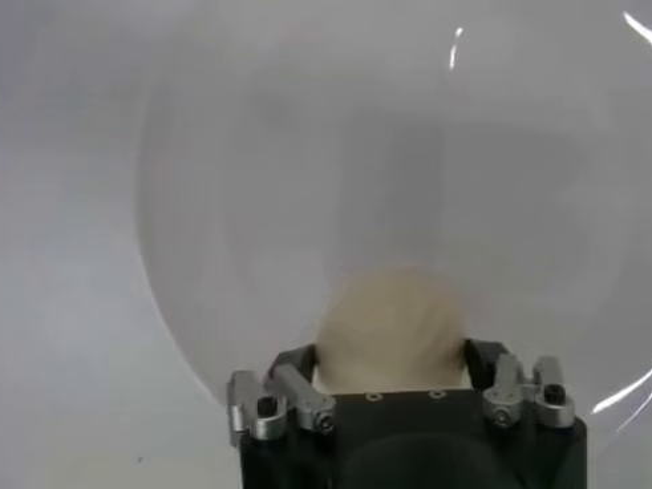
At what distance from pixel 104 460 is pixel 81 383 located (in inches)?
1.76

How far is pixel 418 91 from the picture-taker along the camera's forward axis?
0.826 ft

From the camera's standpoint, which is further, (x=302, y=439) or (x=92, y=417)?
(x=92, y=417)

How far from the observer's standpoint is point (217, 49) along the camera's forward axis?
0.811 ft

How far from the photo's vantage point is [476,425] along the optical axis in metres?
0.14

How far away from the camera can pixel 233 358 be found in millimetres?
250

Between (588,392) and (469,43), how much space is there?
219 millimetres

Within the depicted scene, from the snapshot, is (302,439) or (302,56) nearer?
(302,439)

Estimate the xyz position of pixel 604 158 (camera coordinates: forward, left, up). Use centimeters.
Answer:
(24.9, -16.8, 5.2)

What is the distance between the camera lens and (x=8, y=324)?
10.04 inches

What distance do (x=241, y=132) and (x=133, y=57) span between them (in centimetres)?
7.4

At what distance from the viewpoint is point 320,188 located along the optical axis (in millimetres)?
253

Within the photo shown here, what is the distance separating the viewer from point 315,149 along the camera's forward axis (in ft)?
0.83

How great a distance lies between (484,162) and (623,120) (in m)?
0.09

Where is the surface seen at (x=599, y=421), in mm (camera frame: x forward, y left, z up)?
(250, -166, -108)

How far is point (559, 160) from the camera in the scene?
0.25 meters

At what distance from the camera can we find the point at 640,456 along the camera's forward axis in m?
0.25

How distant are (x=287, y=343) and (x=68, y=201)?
0.14m

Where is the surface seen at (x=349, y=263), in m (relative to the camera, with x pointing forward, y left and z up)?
(0.253, -0.014, -0.011)

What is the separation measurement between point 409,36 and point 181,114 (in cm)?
13.5

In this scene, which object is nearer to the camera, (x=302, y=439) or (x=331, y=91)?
(x=302, y=439)
